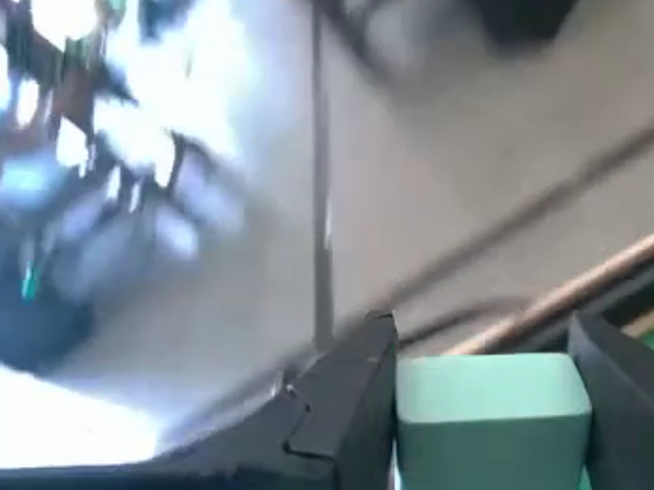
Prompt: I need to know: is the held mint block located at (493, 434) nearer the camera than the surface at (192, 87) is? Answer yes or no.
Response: Yes

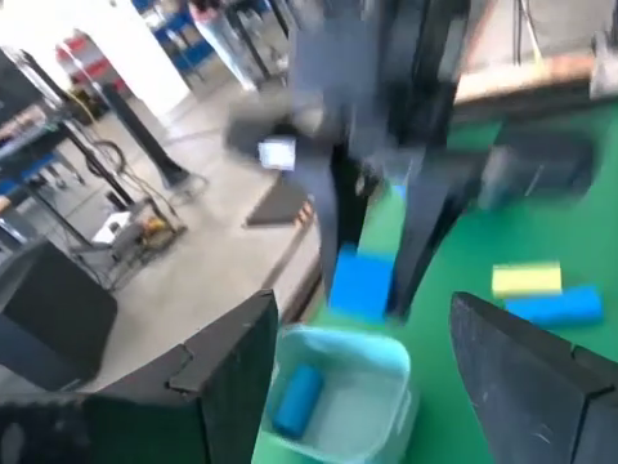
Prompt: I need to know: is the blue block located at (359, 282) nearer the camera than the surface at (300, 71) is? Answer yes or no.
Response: No

